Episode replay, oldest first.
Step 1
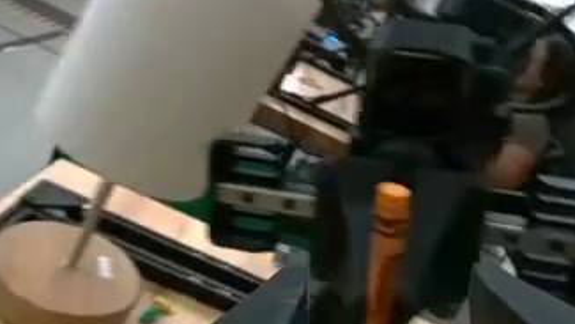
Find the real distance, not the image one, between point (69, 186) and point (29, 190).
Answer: about 62 millimeters
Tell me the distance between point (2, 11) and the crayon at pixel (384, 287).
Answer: about 4357 millimeters
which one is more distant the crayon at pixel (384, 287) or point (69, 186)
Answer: point (69, 186)
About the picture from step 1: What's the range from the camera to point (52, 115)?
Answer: about 473 millimeters
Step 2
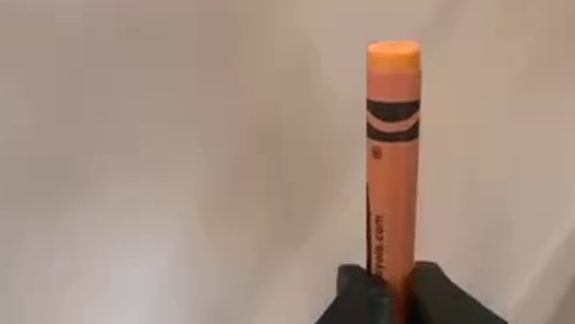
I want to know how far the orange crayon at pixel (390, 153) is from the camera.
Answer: about 90 millimeters
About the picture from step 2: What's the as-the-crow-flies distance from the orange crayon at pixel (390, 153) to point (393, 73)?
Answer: about 13 millimeters
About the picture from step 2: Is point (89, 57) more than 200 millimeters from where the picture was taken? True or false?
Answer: false
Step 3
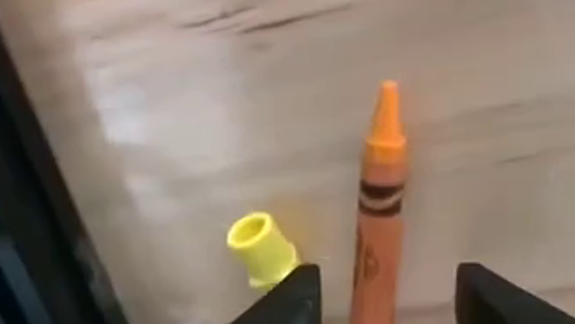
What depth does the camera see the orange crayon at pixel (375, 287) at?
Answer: about 108 millimeters
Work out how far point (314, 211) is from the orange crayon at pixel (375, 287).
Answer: about 19 millimeters
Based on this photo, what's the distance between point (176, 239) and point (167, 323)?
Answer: about 21 millimeters
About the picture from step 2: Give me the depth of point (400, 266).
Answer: about 95 millimeters
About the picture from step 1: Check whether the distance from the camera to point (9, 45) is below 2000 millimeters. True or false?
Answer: false
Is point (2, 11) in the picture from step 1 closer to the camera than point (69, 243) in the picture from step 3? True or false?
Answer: false
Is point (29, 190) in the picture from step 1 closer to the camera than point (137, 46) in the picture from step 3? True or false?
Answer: false
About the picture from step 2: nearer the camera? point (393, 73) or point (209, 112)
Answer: point (393, 73)
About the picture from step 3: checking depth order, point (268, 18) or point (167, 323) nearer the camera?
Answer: point (268, 18)
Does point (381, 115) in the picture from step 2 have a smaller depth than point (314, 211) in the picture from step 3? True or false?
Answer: true
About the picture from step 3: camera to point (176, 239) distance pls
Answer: about 120 millimeters
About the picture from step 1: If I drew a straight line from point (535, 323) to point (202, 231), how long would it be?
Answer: about 743 millimeters
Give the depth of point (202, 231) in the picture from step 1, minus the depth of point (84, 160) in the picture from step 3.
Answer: 680 millimeters
